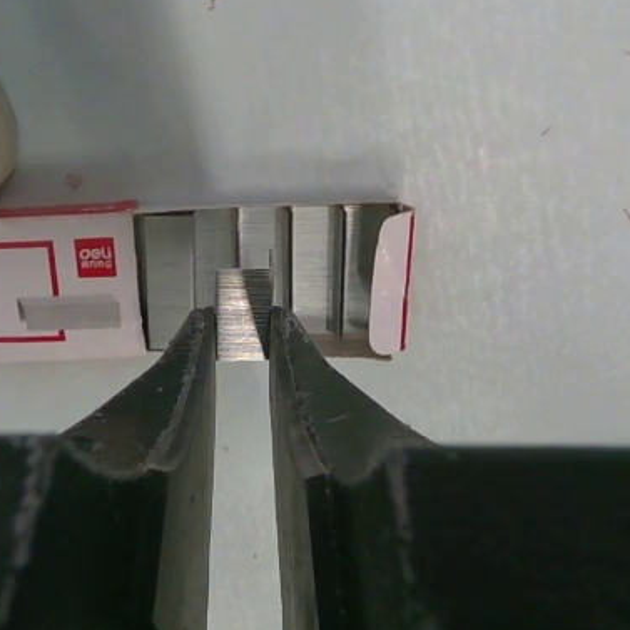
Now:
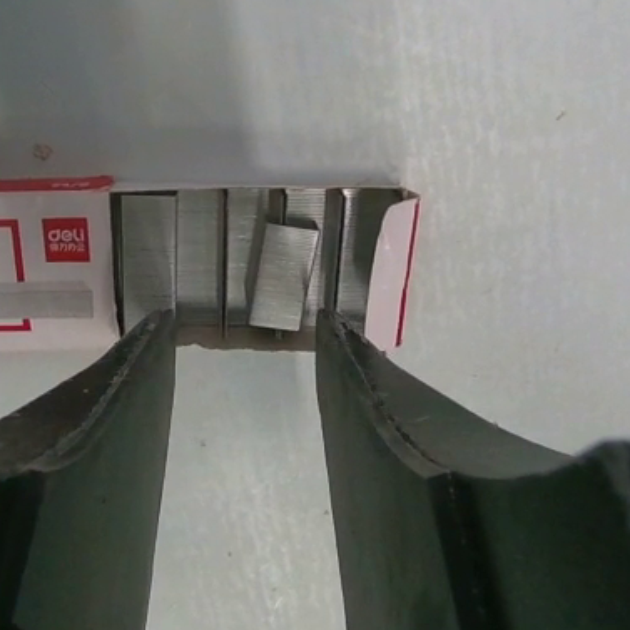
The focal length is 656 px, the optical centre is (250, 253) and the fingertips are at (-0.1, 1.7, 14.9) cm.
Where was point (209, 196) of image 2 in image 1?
[222, 215]
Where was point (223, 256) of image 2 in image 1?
[236, 269]
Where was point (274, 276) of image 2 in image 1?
[283, 287]
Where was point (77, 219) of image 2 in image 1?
[105, 239]
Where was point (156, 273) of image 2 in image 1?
[176, 286]
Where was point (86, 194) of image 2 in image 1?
[112, 216]
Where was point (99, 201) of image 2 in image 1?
[124, 222]
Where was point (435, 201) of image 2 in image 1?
[431, 214]
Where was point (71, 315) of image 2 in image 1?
[101, 325]
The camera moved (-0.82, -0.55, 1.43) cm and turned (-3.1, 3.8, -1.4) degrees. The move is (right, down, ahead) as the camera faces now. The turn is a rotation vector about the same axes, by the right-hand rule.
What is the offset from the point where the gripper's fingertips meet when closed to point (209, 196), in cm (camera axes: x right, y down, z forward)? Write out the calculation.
In image 1: (222, 215)
Lens distortion: small
Corrected for the turn = (222, 215) rotated by (3.1, -3.8, 1.4) degrees = (179, 178)
Parallax in x = 179 - 209 = -30 px
Pixels from centre = 179 - 250 = -71 px
Depth = (focal length * move right - pixels from centre * move ahead) / parallax = (656 * (-0.82) - (-71) * 1.43) / (-30) = (-537.92 - (-101.53)) / (-30) = -436.39 / (-30) = 14.5 cm
Right of the camera = (x - centre x) * depth / focal length = (209 - 250) * 14.5 / 656 = -0.9 cm
Down from the camera = (y - centre y) * depth / focal length = (196 - 253) * 14.5 / 656 = -1.3 cm
Offset = (right, down, depth) - fingertips = (-0.9, -1.3, 14.5) - (-0.1, 1.7, 14.9) = (-0.8, -3.0, -0.4) cm
If I closed now, would that point be between the fingertips? no
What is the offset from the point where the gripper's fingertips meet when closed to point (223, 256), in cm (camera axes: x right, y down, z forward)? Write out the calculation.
In image 1: (236, 269)
Lens distortion: small
Corrected for the turn = (236, 269) rotated by (3.1, -3.8, 1.4) degrees = (192, 233)
Parallax in x = 192 - 223 = -31 px
Pixels from centre = 192 - 250 = -58 px
Depth = (focal length * move right - pixels from centre * move ahead) / parallax = (656 * (-0.82) - (-58) * 1.43) / (-31) = (-537.92 - (-82.94)) / (-31) = -454.98 / (-31) = 14.7 cm
Right of the camera = (x - centre x) * depth / focal length = (223 - 250) * 14.7 / 656 = -0.6 cm
Down from the camera = (y - centre y) * depth / focal length = (256 - 253) * 14.7 / 656 = 0.1 cm
Offset = (right, down, depth) - fingertips = (-0.6, 0.1, 14.7) - (-0.1, 1.7, 14.9) = (-0.5, -1.6, -0.2) cm
If I closed now, would that point be between the fingertips? maybe
